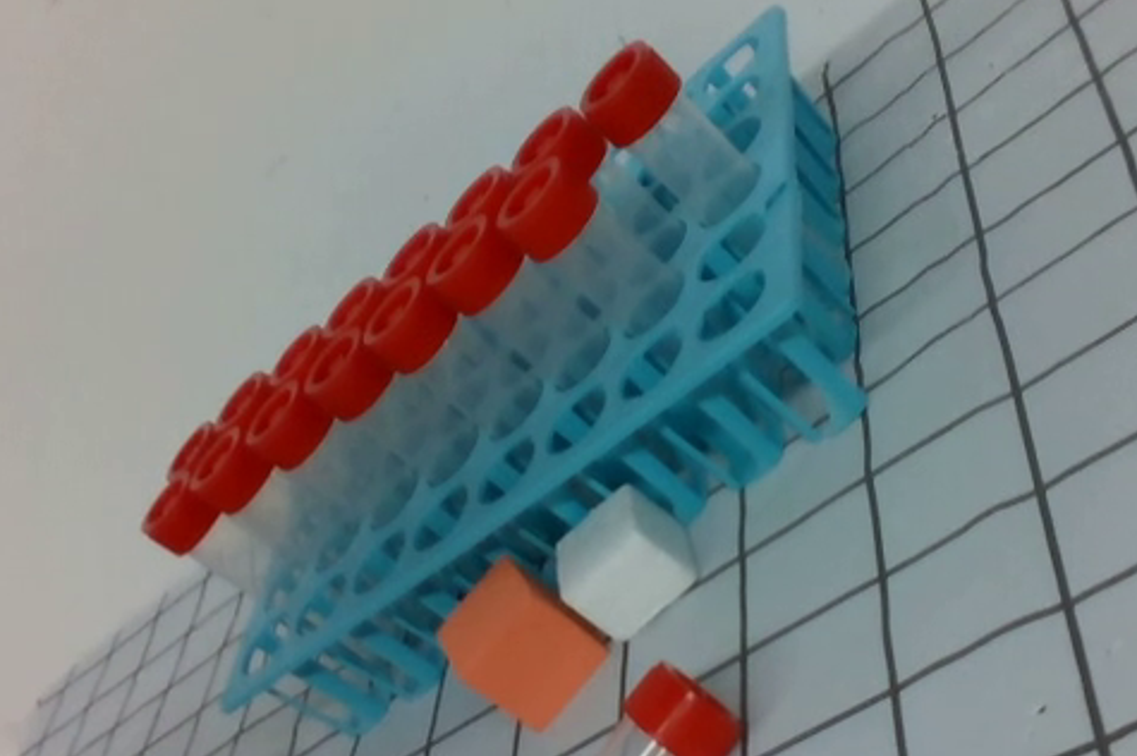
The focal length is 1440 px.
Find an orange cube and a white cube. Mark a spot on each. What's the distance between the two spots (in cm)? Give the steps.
Orange cube: at (525, 651), depth ≈ 45.1 cm
White cube: at (625, 563), depth ≈ 44.1 cm
Offset across the image ≈ 4.2 cm
Depth offset = 45.1 − 44.1 = 1.0 cm
Total distance = √(offset across the image² + depth offset²) = √(4.2² + 1.0²) = 4.3 cm
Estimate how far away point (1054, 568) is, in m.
0.34
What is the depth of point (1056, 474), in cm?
36.3
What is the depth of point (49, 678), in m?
0.94
